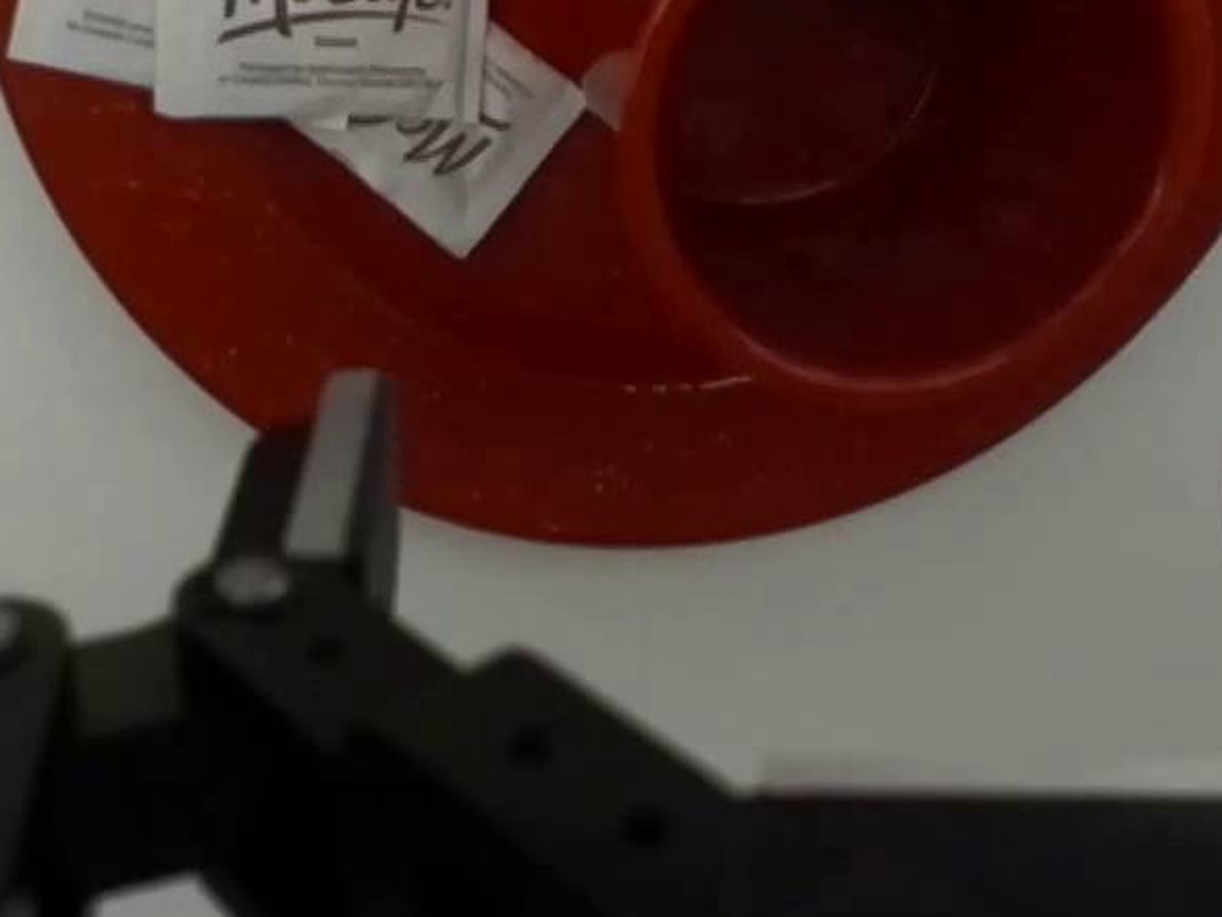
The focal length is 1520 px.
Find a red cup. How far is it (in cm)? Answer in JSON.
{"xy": [921, 53], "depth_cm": 31.2}
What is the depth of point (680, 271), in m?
0.24
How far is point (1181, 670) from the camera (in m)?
0.37
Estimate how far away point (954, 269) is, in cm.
28.0
